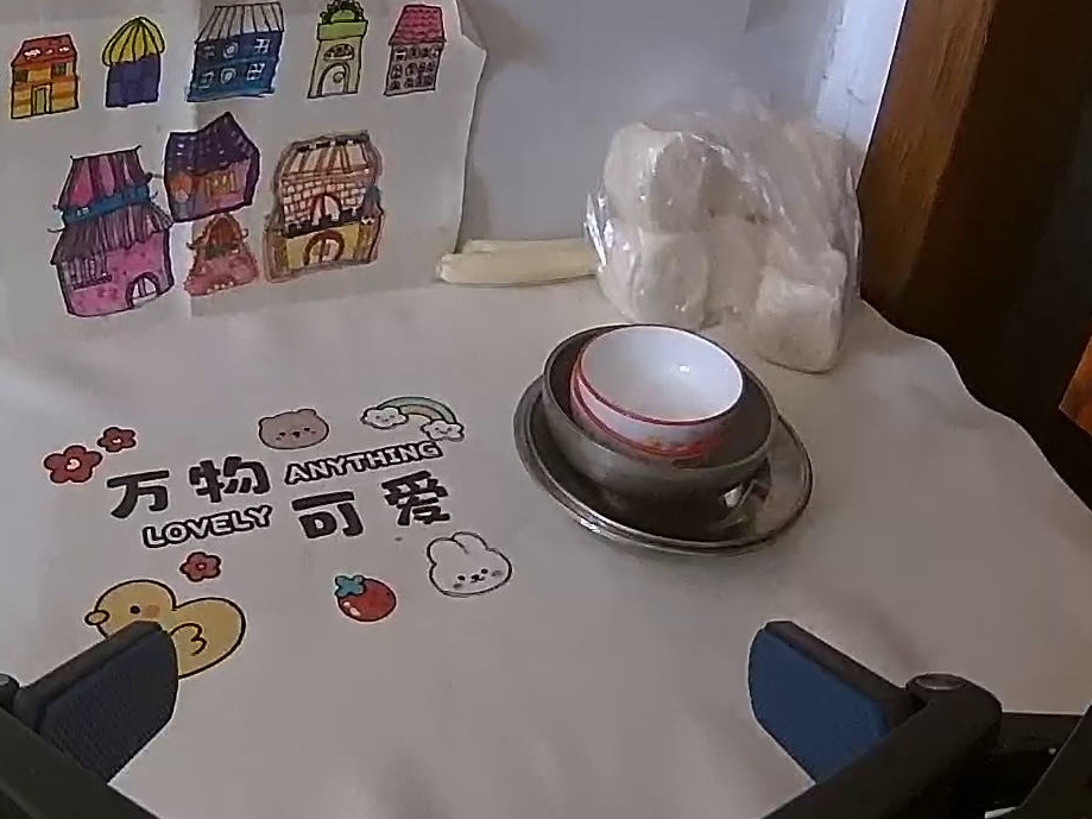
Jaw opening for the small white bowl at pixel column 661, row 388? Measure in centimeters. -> 8 cm
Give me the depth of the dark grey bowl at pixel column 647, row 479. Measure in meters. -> 0.42 m
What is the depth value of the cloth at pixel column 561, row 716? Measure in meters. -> 0.37 m
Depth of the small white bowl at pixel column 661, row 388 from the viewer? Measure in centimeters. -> 46 cm
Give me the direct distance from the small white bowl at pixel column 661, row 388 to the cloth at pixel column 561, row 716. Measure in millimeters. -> 179 mm
